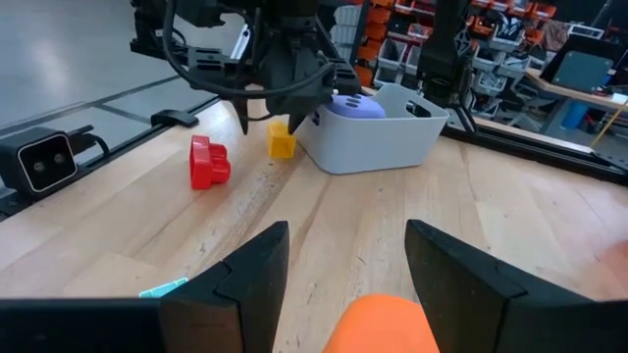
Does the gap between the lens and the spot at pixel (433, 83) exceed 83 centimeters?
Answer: no
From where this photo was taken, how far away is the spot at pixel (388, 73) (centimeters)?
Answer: around 234.7 centimeters
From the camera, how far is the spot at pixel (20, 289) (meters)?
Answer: around 0.211 meters
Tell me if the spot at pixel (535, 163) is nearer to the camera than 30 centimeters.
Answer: no
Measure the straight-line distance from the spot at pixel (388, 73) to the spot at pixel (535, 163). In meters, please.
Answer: around 1.935 meters
